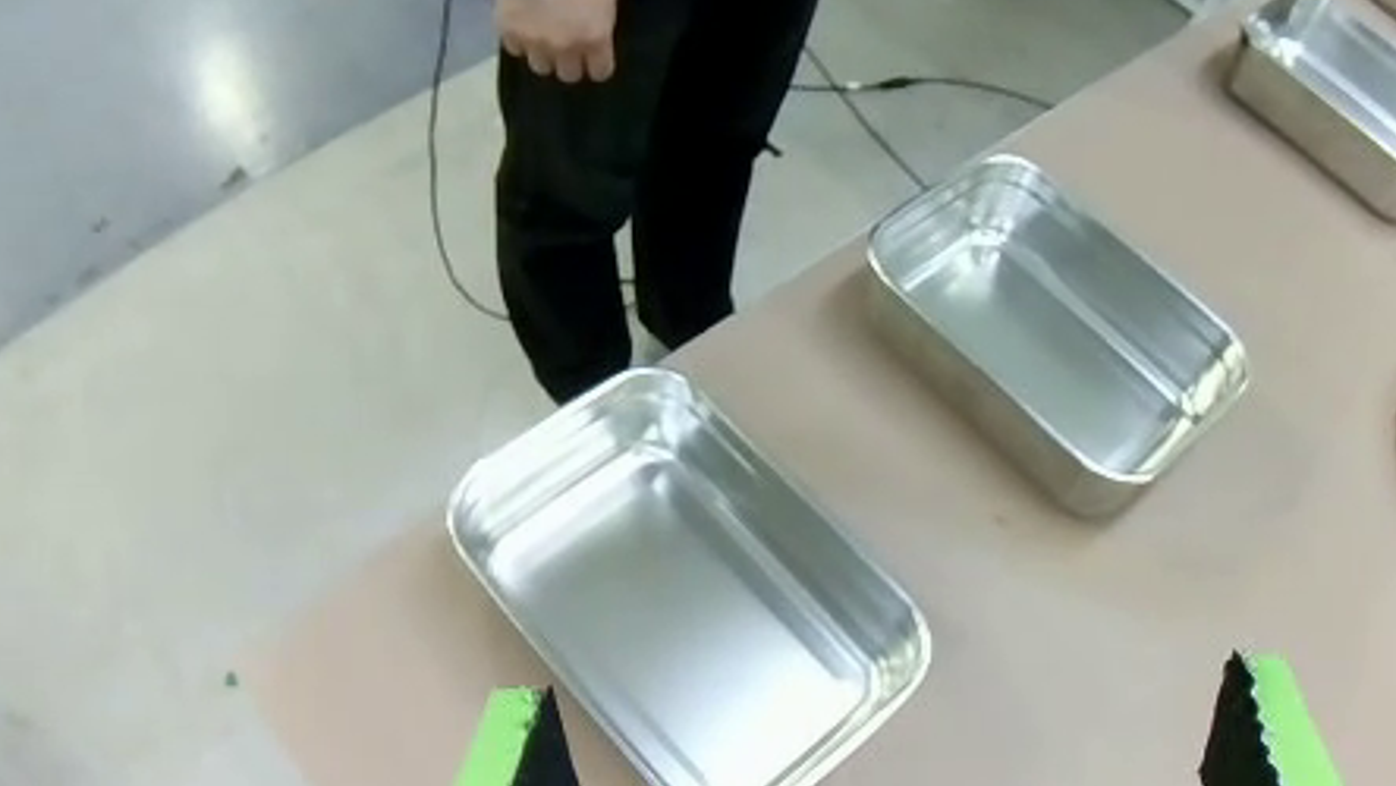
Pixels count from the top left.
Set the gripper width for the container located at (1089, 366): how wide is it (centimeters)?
19 centimeters, roughly.
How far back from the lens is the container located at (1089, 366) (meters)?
Roughly 0.60 meters.
